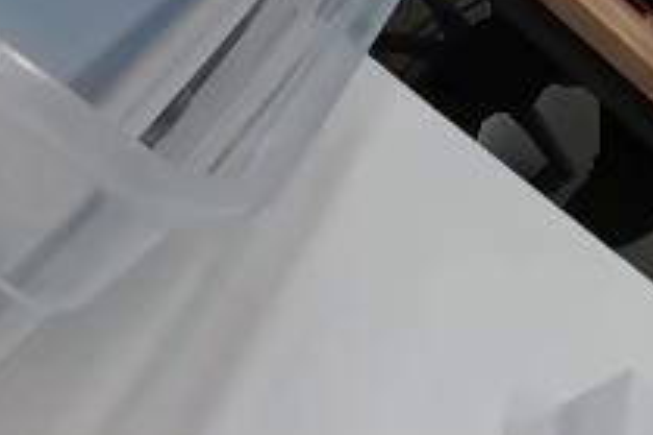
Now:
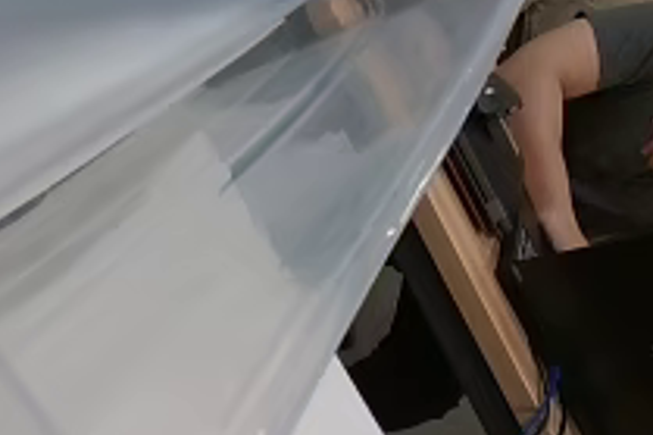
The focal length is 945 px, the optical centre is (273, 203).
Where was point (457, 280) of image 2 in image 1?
[634, 67]
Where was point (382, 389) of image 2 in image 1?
[612, 203]
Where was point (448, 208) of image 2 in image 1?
[602, 2]
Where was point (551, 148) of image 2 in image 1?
out of view
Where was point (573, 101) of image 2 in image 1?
out of view
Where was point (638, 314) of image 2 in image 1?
out of view
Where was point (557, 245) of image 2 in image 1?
out of view
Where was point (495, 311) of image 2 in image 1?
out of view
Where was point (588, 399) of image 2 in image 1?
out of view
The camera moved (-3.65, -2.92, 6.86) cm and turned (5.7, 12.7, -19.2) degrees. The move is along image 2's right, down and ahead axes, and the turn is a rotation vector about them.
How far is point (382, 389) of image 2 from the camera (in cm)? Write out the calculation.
In image 1: (612, 203)
Lens distortion: small
Corrected for the turn = (612, 203) rotated by (-5.7, -12.7, 19.2) degrees = (362, 367)
Shift in y = 367 - 389 = -22 px
Pixels from centre = 367 - 203 = 164 px
Depth = (focal length × move down - pixels from centre × move ahead) / shift = (945 × (-2.92) - 164 × 6.86) / (-22) = (-2759.4 - 1125.04) / (-22) = -3884.44 / (-22) = 176.6 cm
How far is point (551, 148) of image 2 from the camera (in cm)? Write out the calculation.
In image 1: out of view, so can't triangulate
Estimated depth ≈ 137.9 cm
